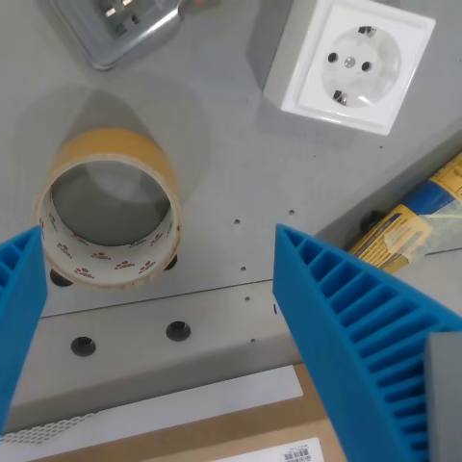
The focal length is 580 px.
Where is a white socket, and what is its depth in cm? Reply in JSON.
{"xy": [349, 55], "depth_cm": 30.9}
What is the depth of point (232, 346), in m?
0.431
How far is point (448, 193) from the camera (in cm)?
35.2
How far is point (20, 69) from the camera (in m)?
0.340
